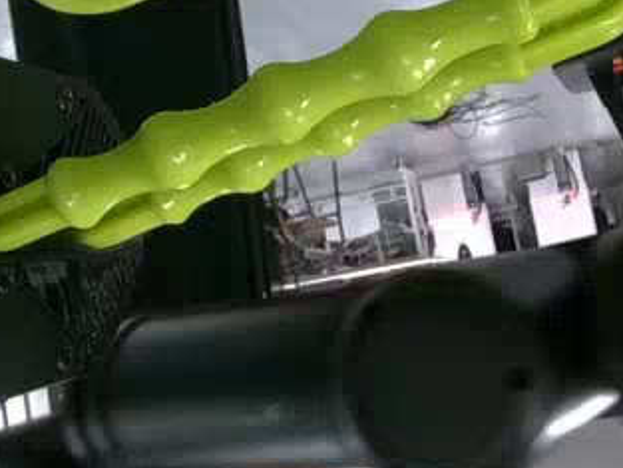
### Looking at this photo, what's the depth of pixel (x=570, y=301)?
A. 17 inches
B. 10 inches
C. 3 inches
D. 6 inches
B.

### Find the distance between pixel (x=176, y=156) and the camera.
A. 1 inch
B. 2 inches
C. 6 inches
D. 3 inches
C.

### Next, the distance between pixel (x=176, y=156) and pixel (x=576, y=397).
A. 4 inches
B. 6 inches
B.

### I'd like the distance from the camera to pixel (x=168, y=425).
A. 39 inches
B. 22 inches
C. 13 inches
C.

